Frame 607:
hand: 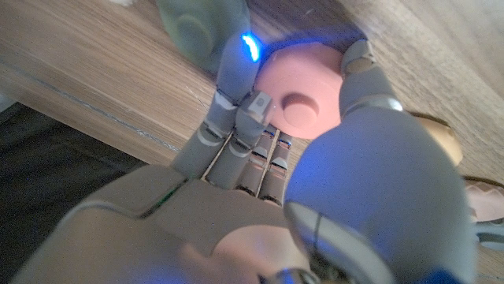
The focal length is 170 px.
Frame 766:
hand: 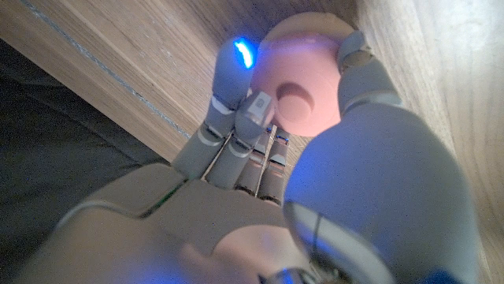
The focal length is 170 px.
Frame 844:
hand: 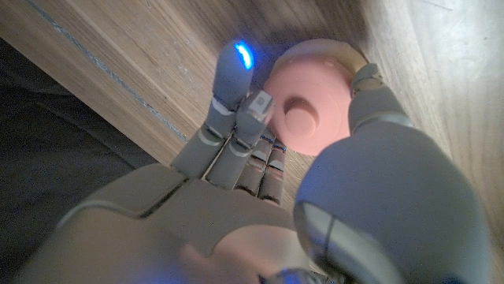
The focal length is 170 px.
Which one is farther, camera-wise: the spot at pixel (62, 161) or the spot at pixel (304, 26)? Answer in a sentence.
The spot at pixel (62, 161) is farther.

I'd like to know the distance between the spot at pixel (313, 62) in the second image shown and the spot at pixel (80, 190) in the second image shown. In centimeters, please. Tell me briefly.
Approximately 62.0 cm.

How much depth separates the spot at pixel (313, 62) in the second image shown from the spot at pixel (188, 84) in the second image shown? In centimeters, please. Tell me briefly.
Looks like 13.1 cm.

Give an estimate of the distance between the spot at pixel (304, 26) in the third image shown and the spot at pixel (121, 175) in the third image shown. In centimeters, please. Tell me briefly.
59.4 cm or so.

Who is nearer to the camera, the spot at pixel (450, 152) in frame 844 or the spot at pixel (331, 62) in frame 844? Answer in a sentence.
The spot at pixel (331, 62) in frame 844 is closer to the camera.

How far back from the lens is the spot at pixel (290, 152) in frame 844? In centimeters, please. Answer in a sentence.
It's 24.4 cm away.

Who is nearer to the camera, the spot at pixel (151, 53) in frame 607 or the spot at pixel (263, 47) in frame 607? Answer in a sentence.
The closer one is the spot at pixel (263, 47) in frame 607.

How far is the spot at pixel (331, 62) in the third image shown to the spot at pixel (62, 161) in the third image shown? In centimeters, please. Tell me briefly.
Around 62.4 cm, point to point.

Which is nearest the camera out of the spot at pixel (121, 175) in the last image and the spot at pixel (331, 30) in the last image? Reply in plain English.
Going with the spot at pixel (331, 30) in the last image.

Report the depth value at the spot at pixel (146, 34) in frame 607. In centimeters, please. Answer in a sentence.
The camera is 12.7 cm from the spot at pixel (146, 34) in frame 607.

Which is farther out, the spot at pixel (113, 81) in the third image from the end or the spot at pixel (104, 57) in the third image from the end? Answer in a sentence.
The spot at pixel (113, 81) in the third image from the end is further.

